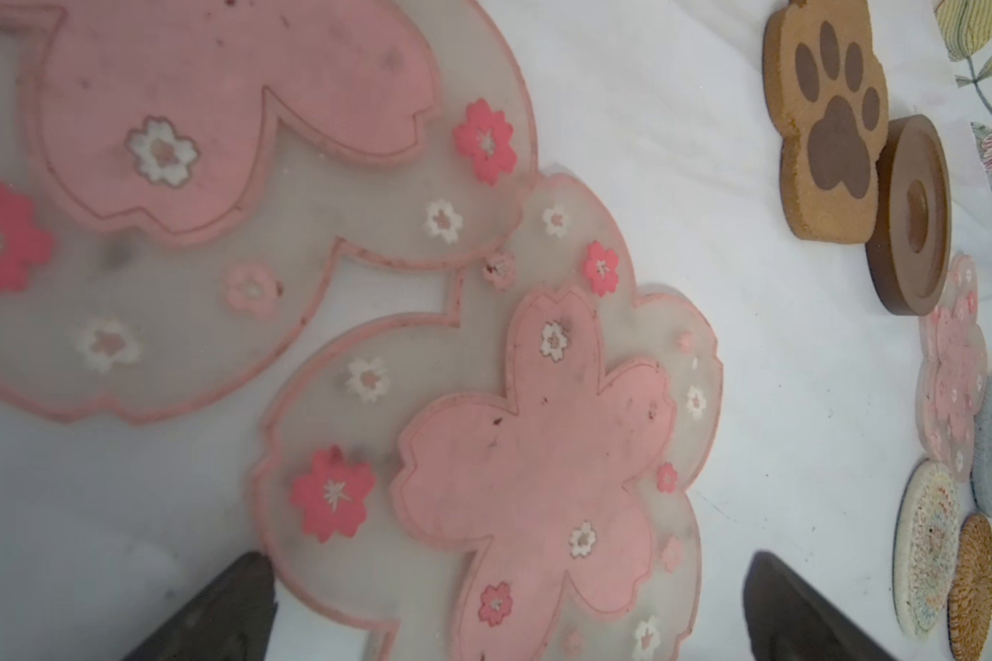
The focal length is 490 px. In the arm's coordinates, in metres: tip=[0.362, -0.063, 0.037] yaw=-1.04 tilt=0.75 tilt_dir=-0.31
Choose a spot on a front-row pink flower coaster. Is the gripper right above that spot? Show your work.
Front-row pink flower coaster: pixel (474, 515)
Spot straight below the gripper: (435, 533)
Error right in the picture ≈ 0.011 m
Error up in the picture ≈ 0.001 m
Picture right, in the arm's axes = (cos(yaw), sin(yaw)) = (cos(-1.04), sin(-1.04)) = (0.506, -0.862)
Picture up, in the arm's axes = (-sin(yaw), cos(yaw)) = (0.862, 0.506)
Move = error right · picture right + error up · picture up = 0.011 · (0.506, -0.862) + 0.001 · (0.862, 0.506) = (0.006, -0.009) m
New position = tip + move = (0.362, -0.063) + (0.006, -0.009) = (0.368, -0.072) m
Distance to move = √(0.006² + (-0.009)²) = 0.011 m
Lined up (within 0.02 m)? 0.011 < 0.02, so yes
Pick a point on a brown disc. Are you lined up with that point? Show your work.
Brown disc: pixel (910, 246)
Spot straight below the gripper: (435, 533)
Error right in the picture ≈ 0.302 m
Error up in the picture ≈ 0.082 m
Picture right, in the arm's axes = (cos(yaw), sin(yaw)) = (cos(-1.04), sin(-1.04)) = (0.506, -0.862)
Picture up, in the arm's axes = (-sin(yaw), cos(yaw)) = (0.862, 0.506)
Move = error right · picture right + error up · picture up = 0.302 · (0.506, -0.862) + 0.082 · (0.862, 0.506) = (0.223, -0.219) m
New position = tip + move = (0.362, -0.063) + (0.223, -0.219) = (0.585, -0.282) m
Distance to move = √(0.223² + (-0.219)²) = 0.313 m
Lined up (within 0.02 m)? 0.313 ≥ 0.02, so no
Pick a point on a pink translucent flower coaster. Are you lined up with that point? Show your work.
Pink translucent flower coaster: pixel (222, 70)
Spot straight below the gripper: (435, 533)
Error right in the picture ≈ -0.044 m
Error up in the picture ≈ 0.092 m
Picture right, in the arm's axes = (cos(yaw), sin(yaw)) = (cos(-1.04), sin(-1.04)) = (0.506, -0.862)
Picture up, in the arm's axes = (-sin(yaw), cos(yaw)) = (0.862, 0.506)
Move = error right · picture right + error up · picture up = -0.044 · (0.506, -0.862) + 0.092 · (0.862, 0.506) = (0.057, 0.084) m
New position = tip + move = (0.362, -0.063) + (0.057, 0.084) = (0.419, 0.021) m
Distance to move = √(0.057² + 0.084²) = 0.102 m
Lined up (within 0.02 m)? 0.102 ≥ 0.02, so no
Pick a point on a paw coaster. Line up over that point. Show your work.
Paw coaster: pixel (823, 73)
Spot straight below the gripper: (435, 533)
Error right in the picture ≈ 0.191 m
Error up in the picture ≈ 0.149 m
Picture right, in the arm's axes = (cos(yaw), sin(yaw)) = (cos(-1.04), sin(-1.04)) = (0.506, -0.862)
Picture up, in the arm's axes = (-sin(yaw), cos(yaw)) = (0.862, 0.506)
Move = error right · picture right + error up · picture up = 0.191 · (0.506, -0.862) + 0.149 · (0.862, 0.506) = (0.225, -0.089) m
New position = tip + move = (0.362, -0.063) + (0.225, -0.089) = (0.587, -0.152) m
Distance to move = √(0.225² + (-0.089)²) = 0.242 m
Lined up before moving (within 0.02 m)? 0.242 ≥ 0.02, so no
